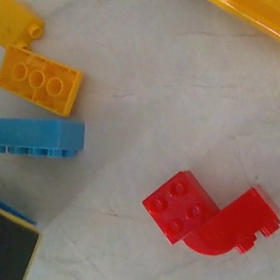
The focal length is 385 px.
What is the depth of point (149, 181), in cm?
25.0
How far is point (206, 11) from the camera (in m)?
0.232
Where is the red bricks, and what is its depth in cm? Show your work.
Pixel: (208, 213)
Endpoints: (146, 200), (273, 232)
Span in pixels = √((273 - 146)² + (232 - 200)²) = 131 px
Real span ≈ 7.2 cm
Distance from the camera = focal length · real span / span in pixels = 385 · 7.2 / 131 = 21.2 cm
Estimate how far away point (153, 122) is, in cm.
24.8
